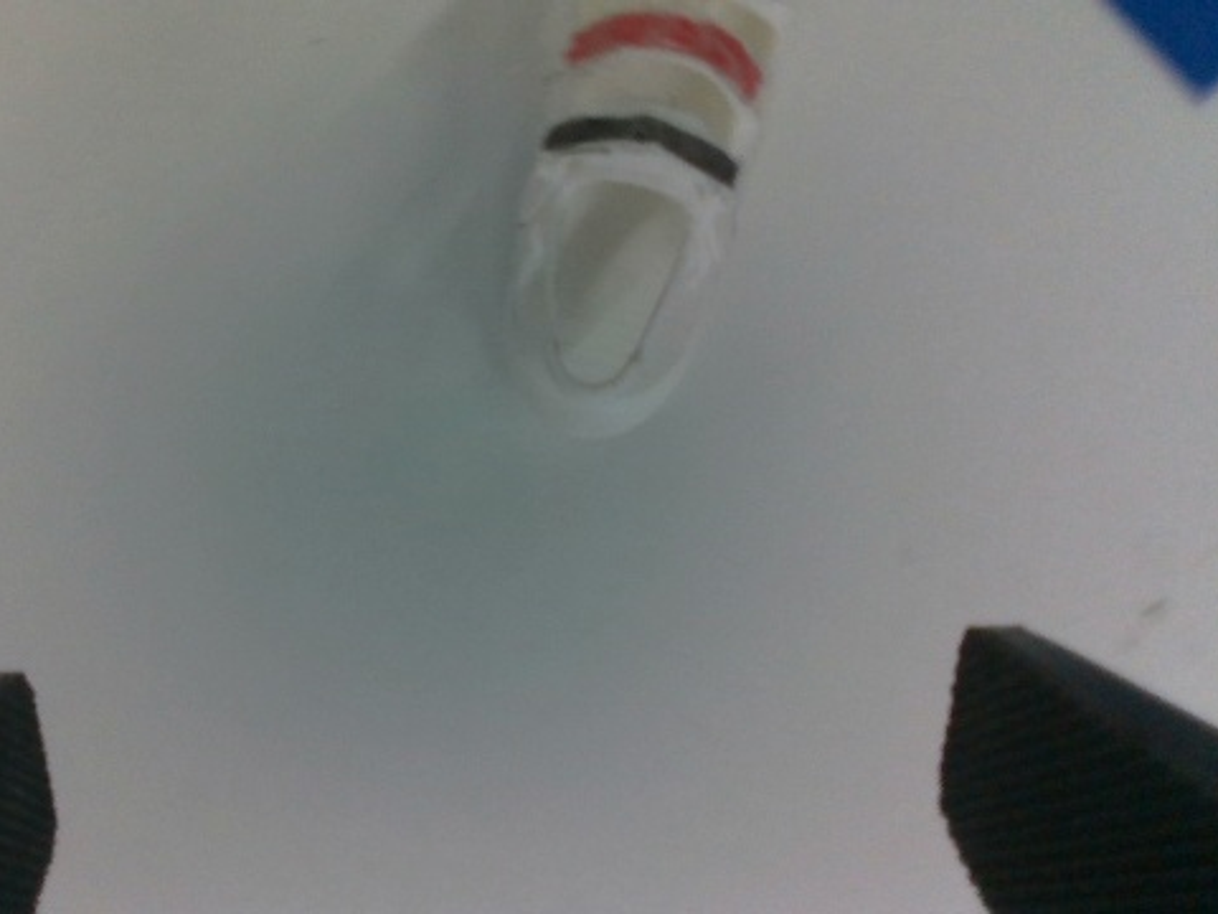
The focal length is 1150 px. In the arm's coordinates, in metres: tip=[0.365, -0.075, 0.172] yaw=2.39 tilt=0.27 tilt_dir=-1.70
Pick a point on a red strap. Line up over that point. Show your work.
Red strap: at (686, 36)
Spot straight below the gripper: (573, 464)
Gap right in the image ~ 0.026 m
Gap up in the image ~ 0.090 m
Image right, in the arm's axes = (cos(yaw), sin(yaw)) = (cos(2.39), sin(2.39)) = (-0.731, 0.683)
Image up, in the arm's axes = (-sin(yaw), cos(yaw)) = (-0.683, -0.731)
Move = gap right * image right + gap up * image up = 0.026 * (-0.731, 0.683) + 0.090 * (-0.683, -0.731) = (-0.080, -0.048) m
New position = tip + move = (0.365, -0.075) + (-0.080, -0.048) = (0.285, -0.123) m
Distance to move = sqrt((-0.080)**2 + (-0.048)**2) = 0.093 m
Lined up to begin with (within 0.02 m)? 0.093 >= 0.02, so no
